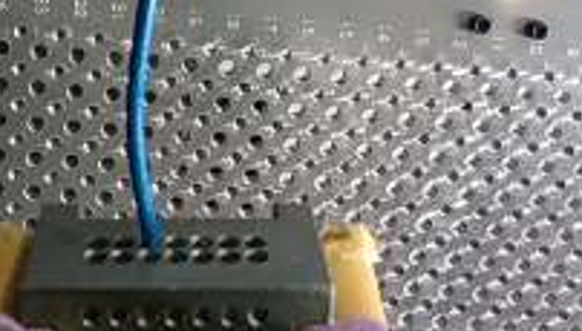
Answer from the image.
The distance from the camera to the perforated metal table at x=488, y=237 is 51.4 centimeters.
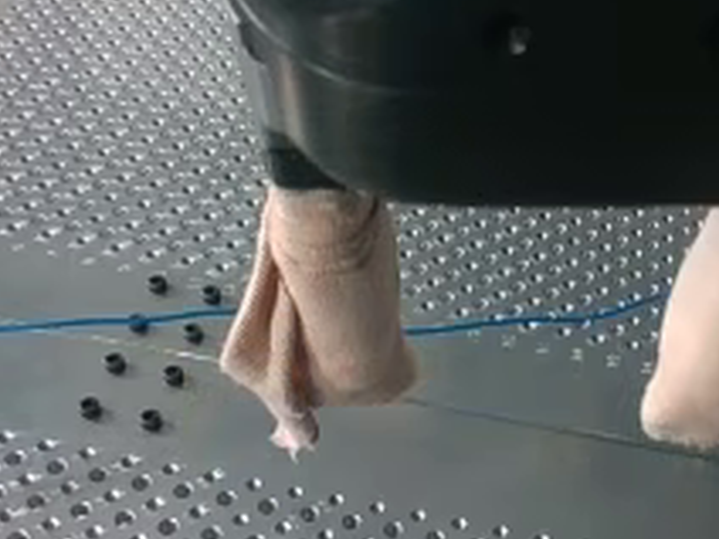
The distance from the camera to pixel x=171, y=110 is 71.2 centimeters.
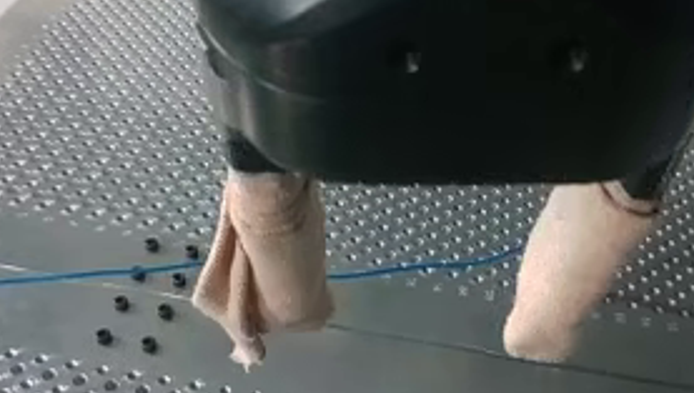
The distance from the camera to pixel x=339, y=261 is 58.4 centimeters.
